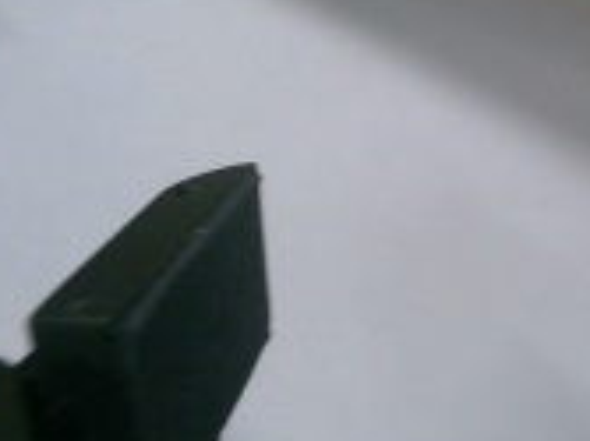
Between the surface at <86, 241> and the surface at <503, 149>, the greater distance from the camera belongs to the surface at <86, 241>.
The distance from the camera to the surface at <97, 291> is 7.5 centimeters.
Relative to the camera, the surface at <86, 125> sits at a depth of 26.1 centimeters.
